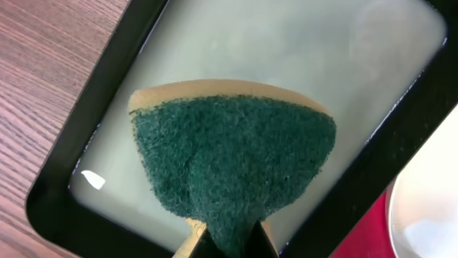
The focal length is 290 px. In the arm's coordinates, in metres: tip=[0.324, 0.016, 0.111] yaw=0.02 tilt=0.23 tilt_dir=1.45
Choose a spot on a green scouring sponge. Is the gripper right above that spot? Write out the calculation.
Green scouring sponge: at (233, 137)
Where the gripper would land: (232, 237)
Gap right in the picture ≈ -0.001 m
Gap up in the picture ≈ 0.037 m
Picture right, in the arm's axes = (cos(yaw), sin(yaw)) = (cos(0.02), sin(0.02)) = (1.000, 0.020)
Picture up, in the arm's axes = (-sin(yaw), cos(yaw)) = (-0.020, 1.000)
Move = gap right · picture right + gap up · picture up = -0.001 · (1.000, 0.020) + 0.037 · (-0.020, 1.000) = (-0.002, 0.037) m
New position = tip + move = (0.324, 0.016) + (-0.002, 0.037) = (0.322, 0.053) m
Distance to move = √((-0.002)² + 0.037²) = 0.037 m
Lined up (within 0.02 m)? 0.037 ≥ 0.02, so no
